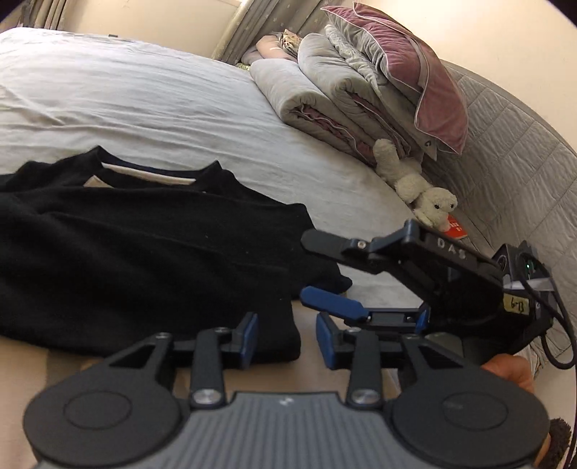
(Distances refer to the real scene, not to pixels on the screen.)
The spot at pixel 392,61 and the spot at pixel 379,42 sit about 12.5 centimetres from each other.
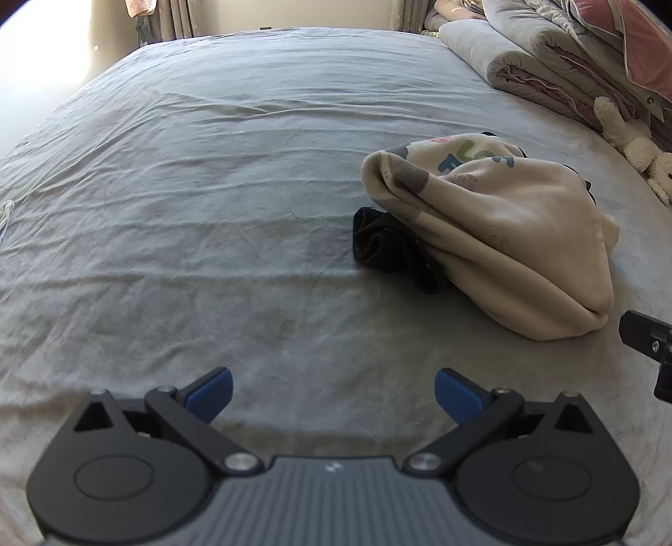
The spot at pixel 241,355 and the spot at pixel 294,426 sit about 5.7 centimetres from each other.
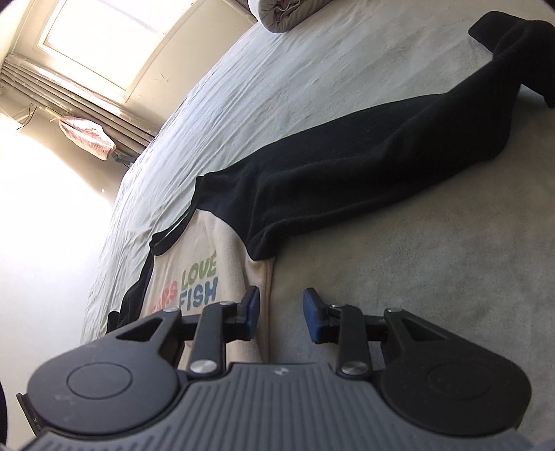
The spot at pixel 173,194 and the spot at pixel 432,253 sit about 49.8 centimetres from each other.
